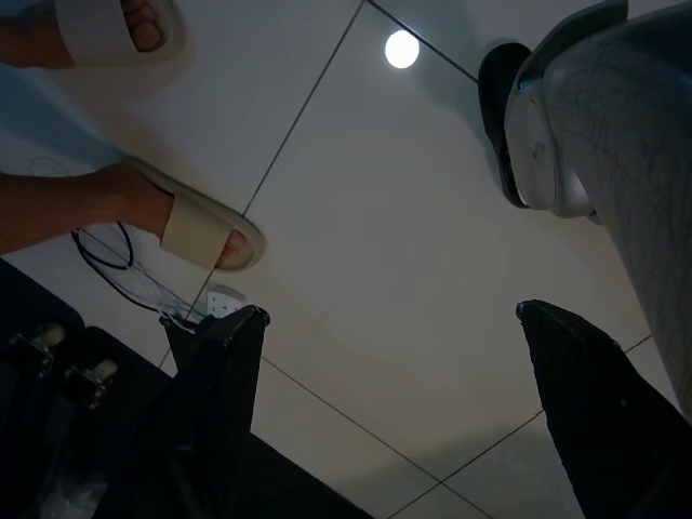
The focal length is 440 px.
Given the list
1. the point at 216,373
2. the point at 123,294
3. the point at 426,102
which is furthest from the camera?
the point at 123,294

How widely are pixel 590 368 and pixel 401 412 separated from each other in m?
0.78

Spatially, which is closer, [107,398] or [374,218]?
[374,218]

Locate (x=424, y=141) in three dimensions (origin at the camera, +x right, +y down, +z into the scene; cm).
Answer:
(9.6, -15.3, 59.0)

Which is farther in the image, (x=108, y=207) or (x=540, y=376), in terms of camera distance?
(x=108, y=207)

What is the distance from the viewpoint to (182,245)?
2.169ft

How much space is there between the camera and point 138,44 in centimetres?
55.1

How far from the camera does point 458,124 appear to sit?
0.57 metres

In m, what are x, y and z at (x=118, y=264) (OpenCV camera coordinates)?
(-0.423, 0.016, 0.791)

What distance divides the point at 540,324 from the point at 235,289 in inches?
27.91

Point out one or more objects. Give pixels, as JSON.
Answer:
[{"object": "thin cable", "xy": [120, 260]}]

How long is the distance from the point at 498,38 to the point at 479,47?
0.02 metres

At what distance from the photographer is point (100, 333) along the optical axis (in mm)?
885

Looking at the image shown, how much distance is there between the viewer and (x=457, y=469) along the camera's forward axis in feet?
2.75

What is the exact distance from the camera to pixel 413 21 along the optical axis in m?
0.54

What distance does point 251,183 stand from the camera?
2.234 feet

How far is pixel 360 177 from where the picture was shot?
0.63 meters

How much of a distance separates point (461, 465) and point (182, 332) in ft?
1.89
